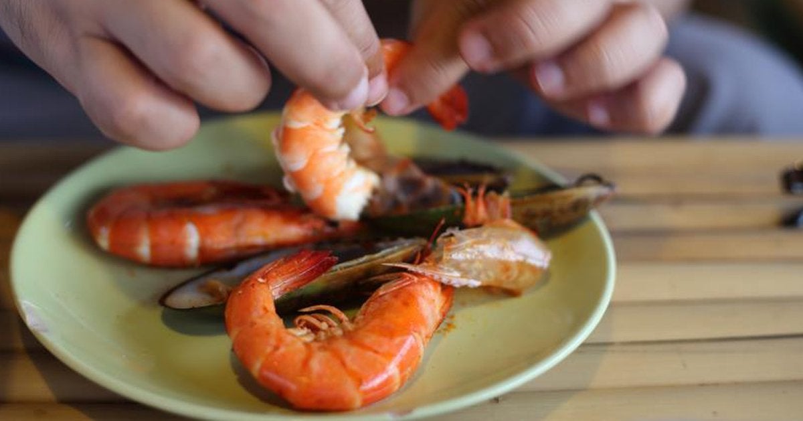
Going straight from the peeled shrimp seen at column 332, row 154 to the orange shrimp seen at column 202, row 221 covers 4 centimeters.
